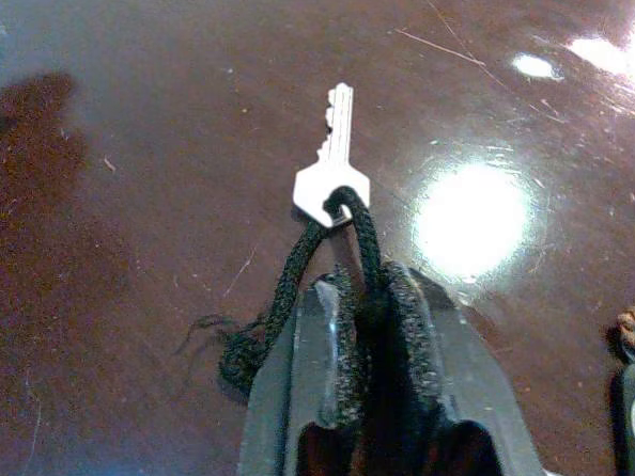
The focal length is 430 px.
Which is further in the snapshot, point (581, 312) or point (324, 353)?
point (581, 312)

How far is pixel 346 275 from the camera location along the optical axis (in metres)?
0.091

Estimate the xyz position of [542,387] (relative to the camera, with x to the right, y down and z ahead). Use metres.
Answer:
(0.052, 0.035, 0.099)

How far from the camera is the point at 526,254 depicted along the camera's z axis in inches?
4.59

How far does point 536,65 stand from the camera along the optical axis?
0.154 meters

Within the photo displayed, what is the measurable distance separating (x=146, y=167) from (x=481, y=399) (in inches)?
4.85

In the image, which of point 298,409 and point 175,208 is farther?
point 175,208

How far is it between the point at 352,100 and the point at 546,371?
103 mm

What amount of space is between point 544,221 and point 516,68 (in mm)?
66

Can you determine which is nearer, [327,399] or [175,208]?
[327,399]

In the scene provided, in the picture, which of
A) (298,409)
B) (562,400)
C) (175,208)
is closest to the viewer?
(298,409)

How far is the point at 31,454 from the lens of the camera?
0.102m

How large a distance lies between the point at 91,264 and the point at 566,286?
0.131 meters

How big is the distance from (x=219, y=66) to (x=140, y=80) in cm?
3.1

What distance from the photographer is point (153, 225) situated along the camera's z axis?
132 millimetres

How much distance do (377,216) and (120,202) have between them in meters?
0.081

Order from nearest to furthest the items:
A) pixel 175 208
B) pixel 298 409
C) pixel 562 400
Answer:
1. pixel 298 409
2. pixel 562 400
3. pixel 175 208

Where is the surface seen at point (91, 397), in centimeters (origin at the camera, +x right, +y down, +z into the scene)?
(-5.5, 3.9, 10.7)

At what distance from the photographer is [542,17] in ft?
0.547

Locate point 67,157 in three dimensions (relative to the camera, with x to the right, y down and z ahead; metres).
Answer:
(-0.086, -0.028, 0.150)

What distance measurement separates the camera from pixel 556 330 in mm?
105

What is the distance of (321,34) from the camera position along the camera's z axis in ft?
0.563

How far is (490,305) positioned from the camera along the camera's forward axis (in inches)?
4.35
